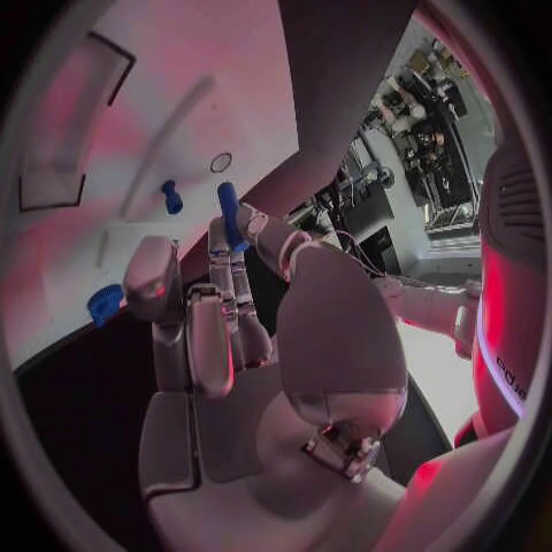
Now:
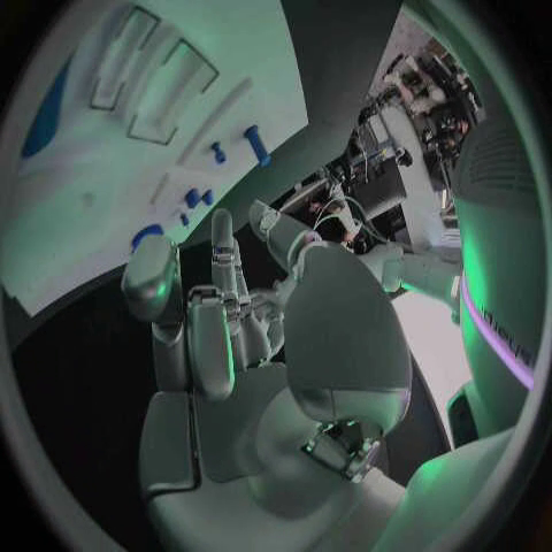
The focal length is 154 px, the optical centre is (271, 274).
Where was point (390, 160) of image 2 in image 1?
[375, 182]
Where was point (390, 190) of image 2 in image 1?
[376, 212]
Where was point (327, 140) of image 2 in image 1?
[318, 168]
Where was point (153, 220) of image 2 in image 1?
[107, 281]
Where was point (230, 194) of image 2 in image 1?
[206, 238]
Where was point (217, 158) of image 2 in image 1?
[169, 205]
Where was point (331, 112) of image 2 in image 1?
[327, 134]
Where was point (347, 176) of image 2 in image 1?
[335, 204]
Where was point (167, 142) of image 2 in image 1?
[75, 198]
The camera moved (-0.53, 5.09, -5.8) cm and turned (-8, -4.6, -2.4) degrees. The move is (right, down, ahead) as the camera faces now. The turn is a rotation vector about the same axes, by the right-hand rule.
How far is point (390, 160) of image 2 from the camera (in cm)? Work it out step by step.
Match in image 1: (375, 182)
Lens distortion: too large to triangulate
Depth ≈ 101.2 cm
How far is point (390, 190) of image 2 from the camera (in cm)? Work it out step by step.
Match in image 1: (376, 212)
Lens distortion: too large to triangulate
Depth ≈ 110.1 cm
